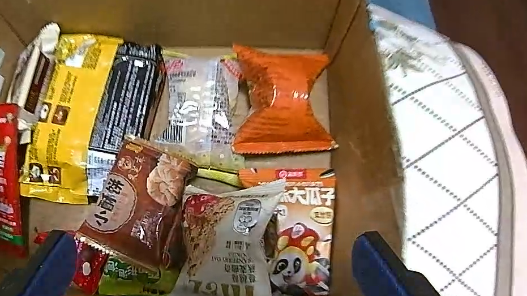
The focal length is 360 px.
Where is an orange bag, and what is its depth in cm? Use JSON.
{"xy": [283, 123], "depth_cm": 28.2}
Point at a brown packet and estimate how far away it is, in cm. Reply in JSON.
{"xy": [132, 217], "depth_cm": 26.5}
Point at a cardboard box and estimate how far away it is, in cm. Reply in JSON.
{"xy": [261, 5], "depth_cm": 29.9}
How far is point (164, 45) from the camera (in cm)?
36.2
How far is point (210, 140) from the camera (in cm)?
29.0
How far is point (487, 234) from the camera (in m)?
0.259
